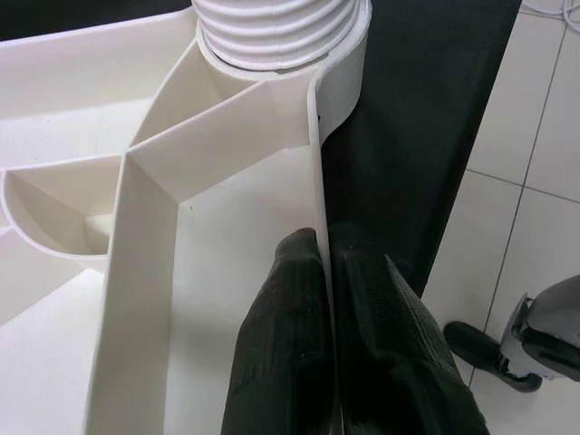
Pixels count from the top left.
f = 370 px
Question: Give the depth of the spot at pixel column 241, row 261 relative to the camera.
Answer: ~13.3 centimetres

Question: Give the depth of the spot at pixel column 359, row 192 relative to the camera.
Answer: ~13.0 centimetres

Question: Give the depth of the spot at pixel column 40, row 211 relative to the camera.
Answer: ~14.1 centimetres

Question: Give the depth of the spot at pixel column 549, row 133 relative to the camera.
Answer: ~87.3 centimetres

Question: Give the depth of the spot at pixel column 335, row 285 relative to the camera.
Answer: ~7.4 centimetres

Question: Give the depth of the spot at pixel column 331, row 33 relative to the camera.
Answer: ~11.3 centimetres

